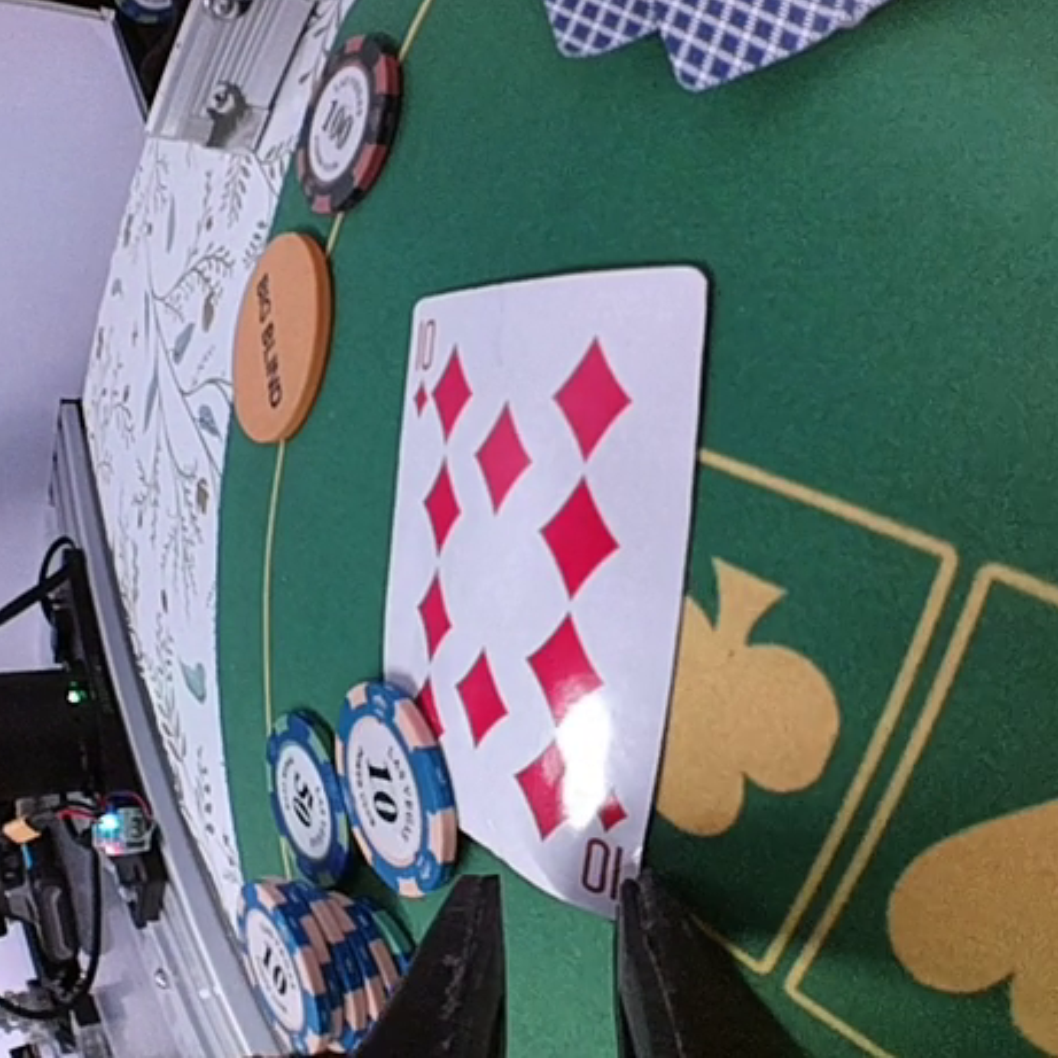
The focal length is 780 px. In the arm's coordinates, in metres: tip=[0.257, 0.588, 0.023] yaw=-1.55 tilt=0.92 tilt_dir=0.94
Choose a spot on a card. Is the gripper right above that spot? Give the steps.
Card: pixel (554, 386)
Going straight down, the gripper lands at: (600, 886)
Gap right in the image ≈ -0.004 m
Gap up in the image ≈ 0.069 m
Image right, in the arm's axes = (cos(yaw), sin(yaw)) = (cos(-1.55), sin(-1.55)) = (0.021, -1.000)
Image up, in the arm's axes = (-sin(yaw), cos(yaw)) = (1.000, 0.021)
Move = gap right × image right + gap up × image up = -0.004 × (0.021, -1.000) + 0.069 × (1.000, 0.021) = (0.069, 0.005) m
Target = tip + move = (0.257, 0.588) + (0.069, 0.005) = (0.326, 0.593) m
Distance to move = √(0.069² + 0.005²) = 0.069 m
Lined up (within 0.02 m)? 0.069 ≥ 0.02, so no
